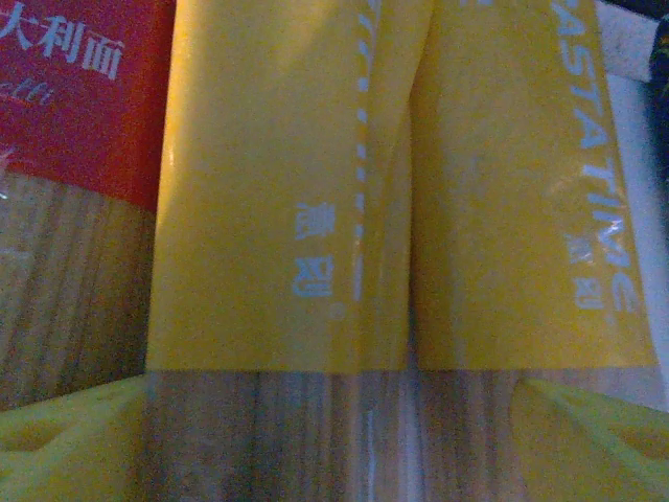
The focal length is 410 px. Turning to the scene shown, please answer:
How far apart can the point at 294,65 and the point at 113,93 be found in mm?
46

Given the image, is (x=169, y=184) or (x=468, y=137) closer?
(x=169, y=184)

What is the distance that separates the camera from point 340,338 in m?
0.092

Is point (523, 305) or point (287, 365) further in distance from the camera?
point (523, 305)

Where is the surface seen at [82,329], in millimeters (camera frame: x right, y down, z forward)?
(-56, 18, 90)

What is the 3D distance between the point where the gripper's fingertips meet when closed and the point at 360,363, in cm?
1.0

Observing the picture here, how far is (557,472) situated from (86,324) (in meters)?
0.101

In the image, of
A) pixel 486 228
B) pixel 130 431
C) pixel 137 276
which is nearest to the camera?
pixel 130 431

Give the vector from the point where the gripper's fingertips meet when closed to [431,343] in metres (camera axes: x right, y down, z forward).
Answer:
(0.027, -0.007, 0.026)

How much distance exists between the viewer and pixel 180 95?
0.101 meters

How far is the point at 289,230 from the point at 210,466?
2.11 inches

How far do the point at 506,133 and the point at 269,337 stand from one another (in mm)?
97

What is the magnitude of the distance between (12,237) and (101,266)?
1.8 centimetres

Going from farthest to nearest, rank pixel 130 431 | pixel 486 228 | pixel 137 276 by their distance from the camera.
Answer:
pixel 486 228 → pixel 137 276 → pixel 130 431

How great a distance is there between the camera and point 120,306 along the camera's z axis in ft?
0.317

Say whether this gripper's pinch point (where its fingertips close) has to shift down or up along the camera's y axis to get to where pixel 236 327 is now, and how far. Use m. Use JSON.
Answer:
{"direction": "up", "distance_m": 0.017}

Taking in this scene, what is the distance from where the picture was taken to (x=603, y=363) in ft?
0.365

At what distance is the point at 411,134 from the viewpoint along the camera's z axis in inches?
4.99

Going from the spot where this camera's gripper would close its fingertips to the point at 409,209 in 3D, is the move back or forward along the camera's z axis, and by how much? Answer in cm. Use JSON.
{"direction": "forward", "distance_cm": 2.2}

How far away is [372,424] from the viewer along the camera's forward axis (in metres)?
0.096

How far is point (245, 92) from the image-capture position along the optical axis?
10.1 centimetres

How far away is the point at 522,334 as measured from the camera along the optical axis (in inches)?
4.45

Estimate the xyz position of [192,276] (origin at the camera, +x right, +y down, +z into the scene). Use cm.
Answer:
(-3.2, 0.6, 9.3)

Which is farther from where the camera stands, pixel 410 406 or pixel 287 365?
pixel 410 406

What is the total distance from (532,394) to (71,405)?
0.294ft

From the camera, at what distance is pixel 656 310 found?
0.156 metres

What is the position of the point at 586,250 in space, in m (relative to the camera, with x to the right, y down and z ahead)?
(0.075, 0.000, 0.119)
